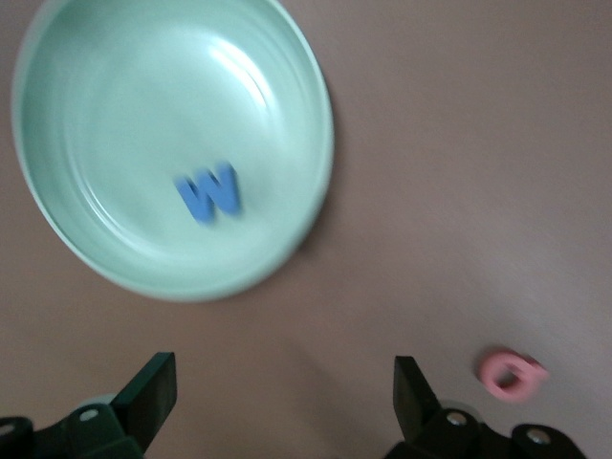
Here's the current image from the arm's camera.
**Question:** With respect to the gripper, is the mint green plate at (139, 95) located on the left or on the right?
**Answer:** left

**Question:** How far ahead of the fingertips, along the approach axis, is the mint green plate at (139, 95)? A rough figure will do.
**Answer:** about 0.08 meters

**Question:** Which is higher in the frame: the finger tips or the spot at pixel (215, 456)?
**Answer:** the finger tips

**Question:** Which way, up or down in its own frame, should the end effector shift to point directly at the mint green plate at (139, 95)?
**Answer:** up

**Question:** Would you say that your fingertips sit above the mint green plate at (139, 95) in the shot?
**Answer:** no

